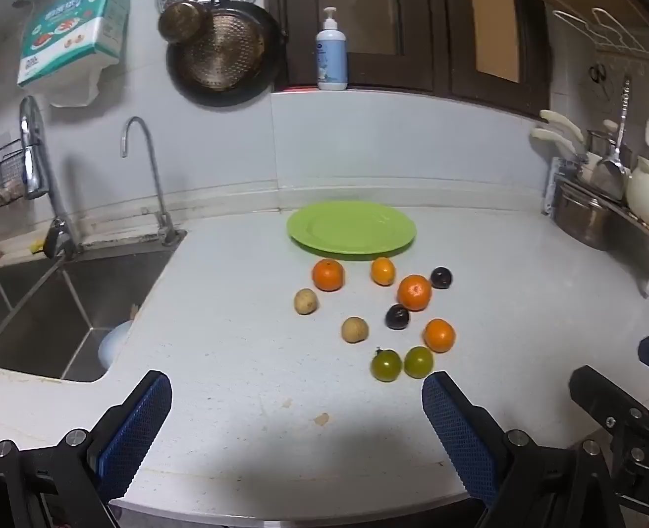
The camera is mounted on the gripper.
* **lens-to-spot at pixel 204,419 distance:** 21.5 cm
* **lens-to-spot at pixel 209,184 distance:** 59.1 cm
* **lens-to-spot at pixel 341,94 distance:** 53.0 cm
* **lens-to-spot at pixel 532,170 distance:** 64.0 cm
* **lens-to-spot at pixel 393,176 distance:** 62.9 cm
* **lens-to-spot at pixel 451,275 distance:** 37.4 cm
